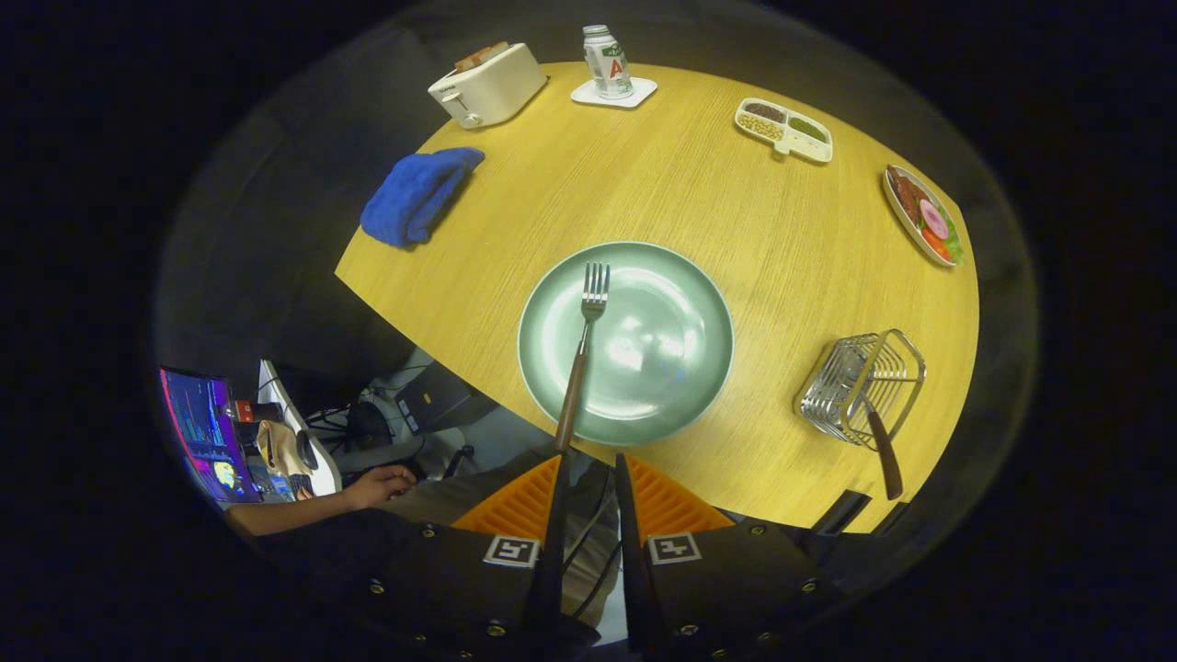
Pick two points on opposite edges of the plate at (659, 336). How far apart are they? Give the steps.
Actual size: about 20.8 cm
Opposite edges: (518, 343), (733, 343)
Apparent size = 733 - 518 = 215 px
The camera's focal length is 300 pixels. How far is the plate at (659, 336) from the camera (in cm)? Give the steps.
Depth = focal length * actual size / apparent size = 300 * 20.8 / 215 = 29.0 cm
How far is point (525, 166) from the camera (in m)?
0.37
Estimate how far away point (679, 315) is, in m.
0.28
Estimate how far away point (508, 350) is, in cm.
32.7
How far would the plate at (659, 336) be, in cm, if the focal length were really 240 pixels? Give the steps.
Depth = focal length * actual size / apparent size = 240 * 20.8 / 215 = 23.2 cm
